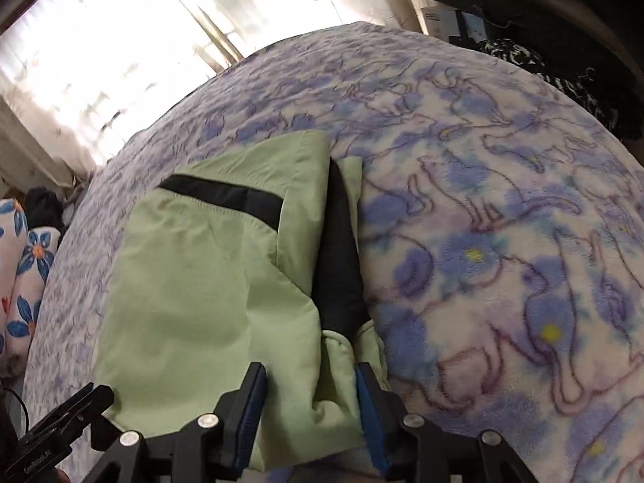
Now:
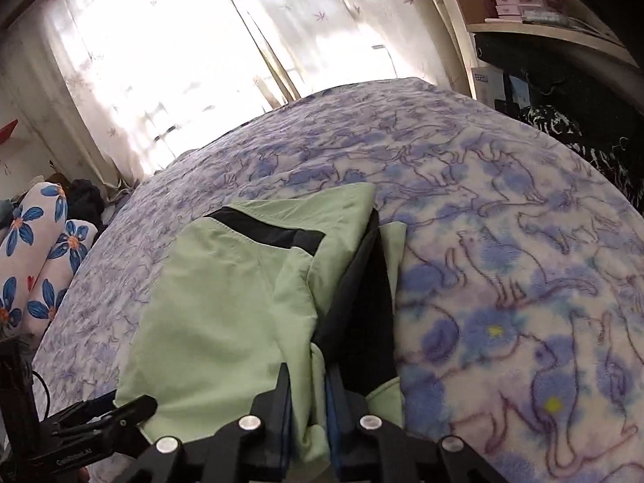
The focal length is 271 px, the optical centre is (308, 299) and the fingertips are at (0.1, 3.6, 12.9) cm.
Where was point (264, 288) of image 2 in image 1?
[220, 251]
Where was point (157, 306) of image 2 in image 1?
[115, 290]
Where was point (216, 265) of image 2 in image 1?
[166, 235]
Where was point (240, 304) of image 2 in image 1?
[196, 272]
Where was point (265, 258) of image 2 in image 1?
[216, 220]
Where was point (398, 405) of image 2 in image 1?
[376, 351]
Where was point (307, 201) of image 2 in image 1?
[253, 151]
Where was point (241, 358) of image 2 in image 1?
[209, 330]
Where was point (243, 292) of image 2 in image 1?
[197, 259]
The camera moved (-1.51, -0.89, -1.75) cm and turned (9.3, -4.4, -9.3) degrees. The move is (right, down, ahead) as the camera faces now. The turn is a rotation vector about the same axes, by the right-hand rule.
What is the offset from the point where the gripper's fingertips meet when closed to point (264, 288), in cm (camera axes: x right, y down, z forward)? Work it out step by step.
In image 1: (220, 251)
Lens distortion: too large to triangulate
Estimated depth ~ 24.0 cm
Right of the camera = (x - centre x) * depth / focal length = (264 - 308) * 24.0 / 271 = -3.9 cm
Down from the camera = (y - centre y) * depth / focal length = (288 - 299) * 24.0 / 271 = -1.0 cm
Offset = (right, down, depth) - fingertips = (-3.9, -1.0, 24.0) - (0.1, 3.6, 12.9) = (-4.0, -4.6, 11.1) cm
Between the fingers? no
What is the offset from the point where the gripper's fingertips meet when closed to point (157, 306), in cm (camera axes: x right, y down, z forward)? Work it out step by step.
In image 1: (115, 290)
Lens distortion: too large to triangulate
Estimated depth ~ 24.6 cm
Right of the camera ~ -15.4 cm
Down from the camera ~ 0.8 cm
Offset = (right, down, depth) - fingertips = (-15.4, 0.8, 24.6) - (0.1, 3.6, 12.9) = (-15.5, -2.8, 11.7) cm
Between the fingers? no
